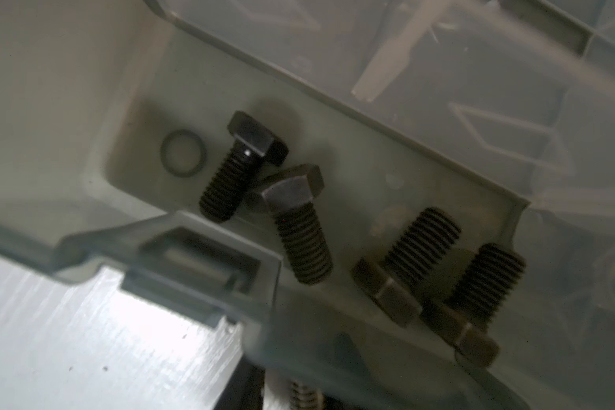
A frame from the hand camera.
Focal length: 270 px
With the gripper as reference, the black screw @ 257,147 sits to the left.
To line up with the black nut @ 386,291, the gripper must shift right.
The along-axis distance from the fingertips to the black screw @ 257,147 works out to 1.3 cm.
